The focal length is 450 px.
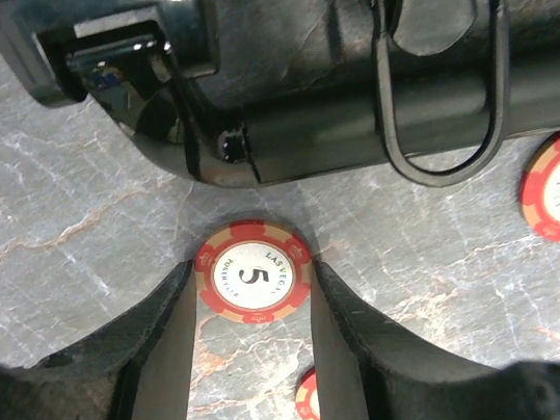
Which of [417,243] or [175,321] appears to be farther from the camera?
[417,243]

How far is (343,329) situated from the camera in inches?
3.52

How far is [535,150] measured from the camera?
0.135 m

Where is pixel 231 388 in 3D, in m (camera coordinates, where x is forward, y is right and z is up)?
(0.176, -0.020, -0.071)

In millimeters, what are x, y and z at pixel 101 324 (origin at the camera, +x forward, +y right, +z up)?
(160, -65, -42)

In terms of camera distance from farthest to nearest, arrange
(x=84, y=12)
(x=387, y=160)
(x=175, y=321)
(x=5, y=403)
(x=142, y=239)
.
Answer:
(x=142, y=239), (x=387, y=160), (x=175, y=321), (x=84, y=12), (x=5, y=403)

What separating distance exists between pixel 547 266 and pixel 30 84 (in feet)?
0.523

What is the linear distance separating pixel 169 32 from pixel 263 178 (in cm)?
5.1

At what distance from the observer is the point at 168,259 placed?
14.8 centimetres

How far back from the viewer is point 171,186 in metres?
0.137

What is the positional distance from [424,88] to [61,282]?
0.129 m

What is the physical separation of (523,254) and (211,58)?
0.125m

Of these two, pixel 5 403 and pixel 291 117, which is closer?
pixel 5 403

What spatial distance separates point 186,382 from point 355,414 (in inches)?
1.80

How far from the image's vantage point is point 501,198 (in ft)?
0.465

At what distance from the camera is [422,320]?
16.3 cm

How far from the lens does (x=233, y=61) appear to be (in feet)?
0.396

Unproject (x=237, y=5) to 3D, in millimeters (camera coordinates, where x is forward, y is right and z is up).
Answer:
(114, -11, 52)

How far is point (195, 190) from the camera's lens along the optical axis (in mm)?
138

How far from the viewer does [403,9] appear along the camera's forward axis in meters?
0.091

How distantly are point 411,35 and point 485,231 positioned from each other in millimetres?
78

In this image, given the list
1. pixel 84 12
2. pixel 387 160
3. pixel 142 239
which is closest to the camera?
pixel 84 12

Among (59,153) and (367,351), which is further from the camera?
(59,153)
